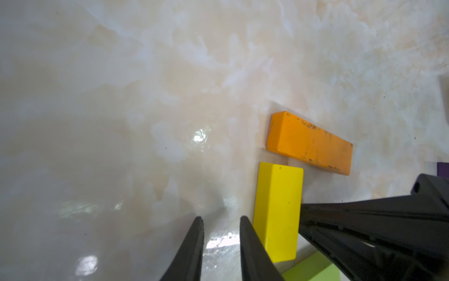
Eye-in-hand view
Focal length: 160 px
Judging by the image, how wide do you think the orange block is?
I'd estimate 2.9 cm.
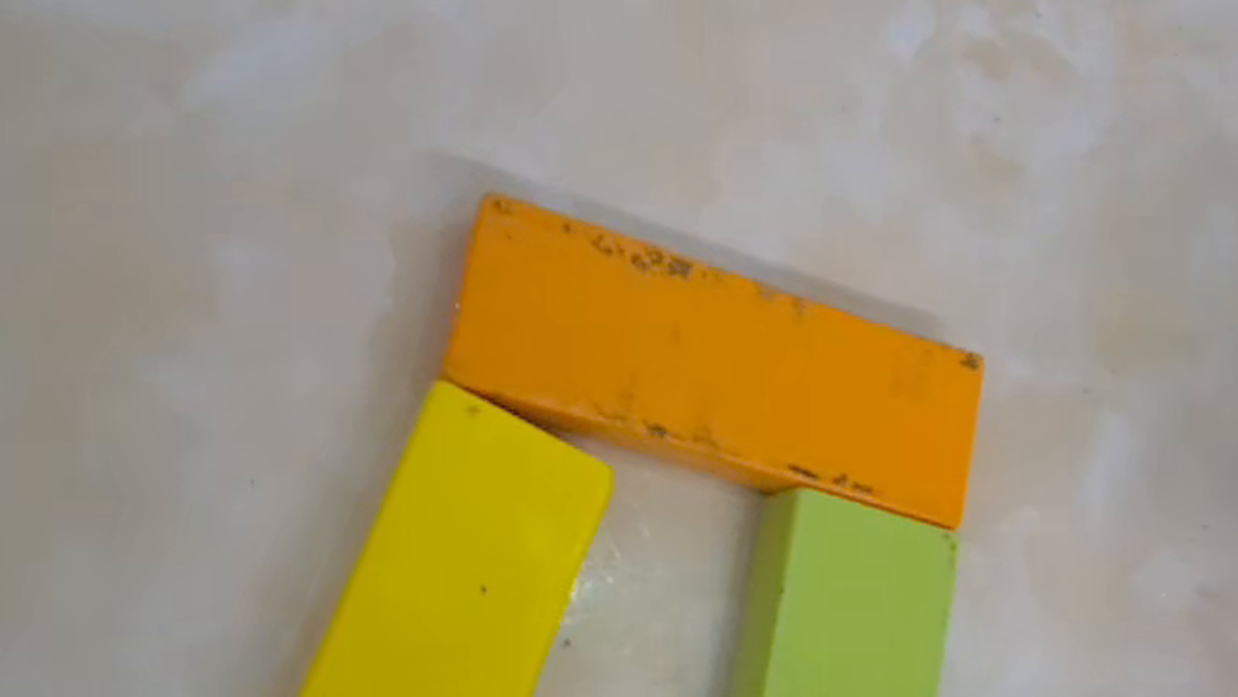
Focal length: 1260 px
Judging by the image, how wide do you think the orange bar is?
I'd estimate 2.9 cm.
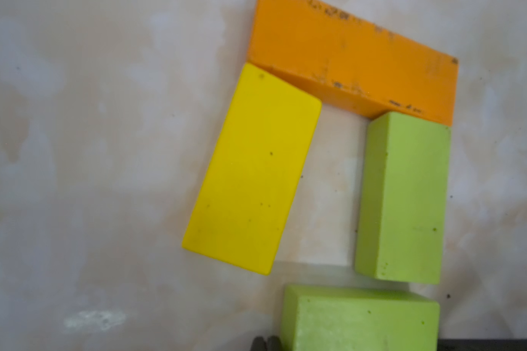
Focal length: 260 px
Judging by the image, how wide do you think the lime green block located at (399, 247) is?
I'd estimate 3.2 cm.
